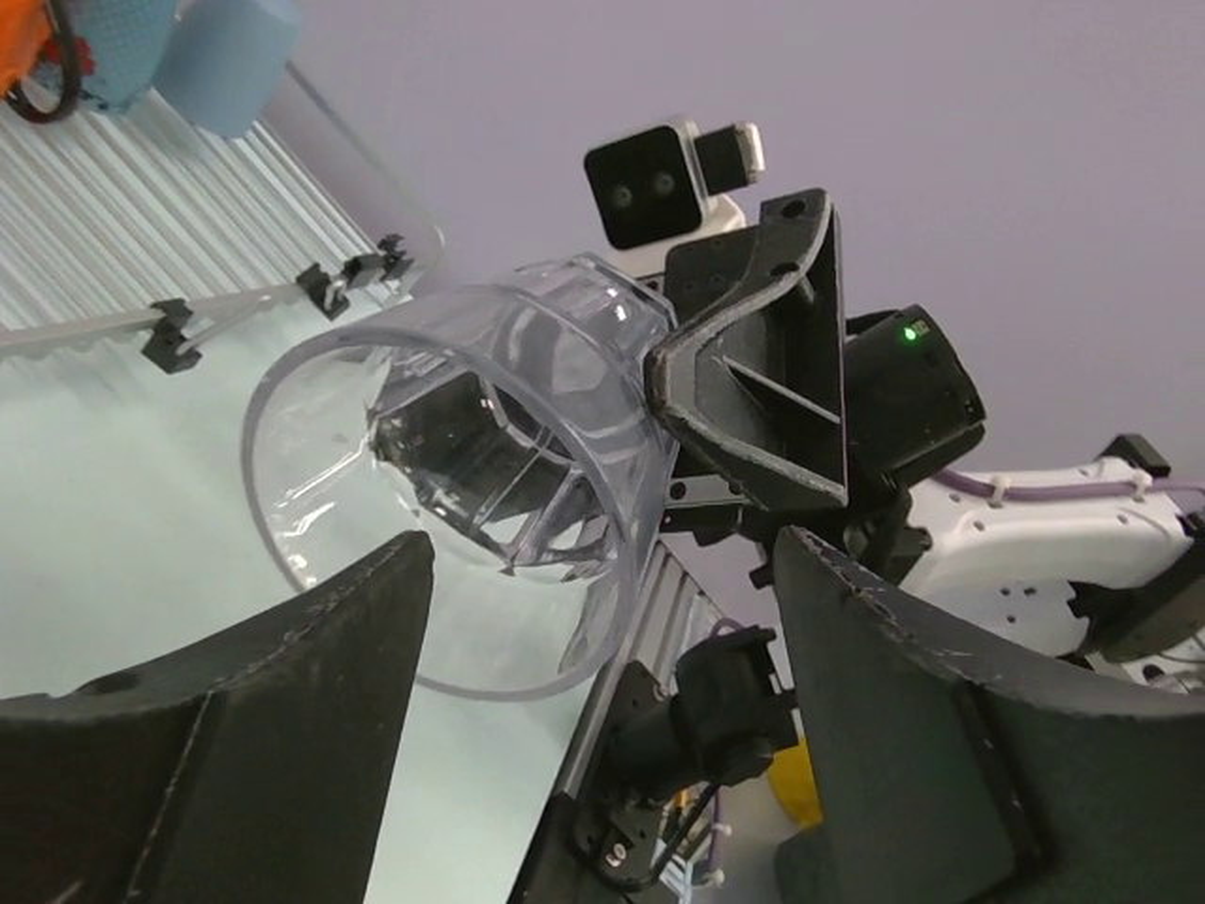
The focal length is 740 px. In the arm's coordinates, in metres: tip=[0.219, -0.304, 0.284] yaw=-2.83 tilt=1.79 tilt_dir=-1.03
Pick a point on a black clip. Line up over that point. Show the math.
Black clip: pixel (160, 349)
Spot straight below the gripper: (568, 569)
Offset right in the image ≈ -0.119 m
Offset up in the image ≈ 0.247 m
Image right, in the arm's axes = (cos(yaw), sin(yaw)) = (cos(-2.83), sin(-2.83)) = (-0.952, -0.307)
Image up, in the arm's axes = (-sin(yaw), cos(yaw)) = (0.307, -0.952)
Move = offset right · image right + offset up · image up = -0.119 · (-0.952, -0.307) + 0.247 · (0.307, -0.952) = (0.189, -0.199) m
New position = tip + move = (0.219, -0.304) + (0.189, -0.199) = (0.408, -0.503) m
Distance to move = √(0.189² + (-0.199)²) = 0.274 m
Lined up before the move (within 0.02 m)? 0.274 ≥ 0.02, so no
